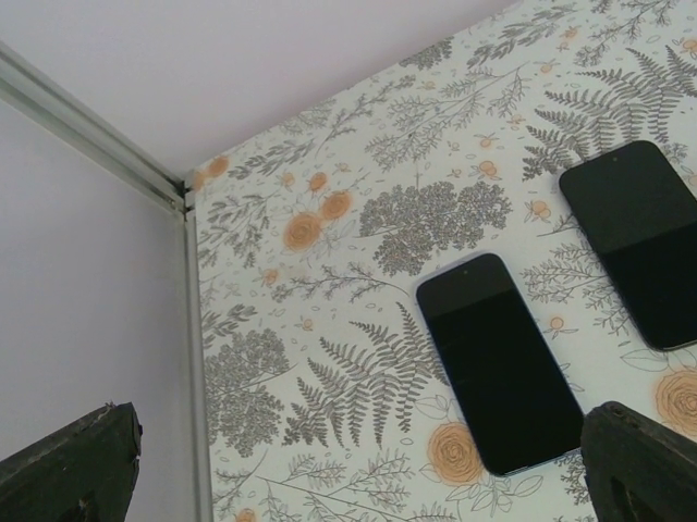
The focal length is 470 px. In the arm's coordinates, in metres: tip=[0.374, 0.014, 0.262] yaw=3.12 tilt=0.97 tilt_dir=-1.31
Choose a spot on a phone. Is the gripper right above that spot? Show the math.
Phone: pixel (520, 408)
Spot straight below the gripper: (512, 478)
Gap right in the picture ≈ 0.012 m
Gap up in the picture ≈ 0.042 m
Picture right, in the arm's axes = (cos(yaw), sin(yaw)) = (cos(3.12), sin(3.12)) = (-1.000, 0.022)
Picture up, in the arm's axes = (-sin(yaw), cos(yaw)) = (-0.022, -1.000)
Move = gap right × picture right + gap up × picture up = 0.012 × (-1.000, 0.022) + 0.042 × (-0.022, -1.000) = (-0.013, -0.042) m
New position = tip + move = (0.374, 0.014) + (-0.013, -0.042) = (0.361, -0.028) m
Length of the move = √((-0.013)² + (-0.042)²) = 0.044 m
Lined up (within 0.02 m)? 0.044 ≥ 0.02, so no
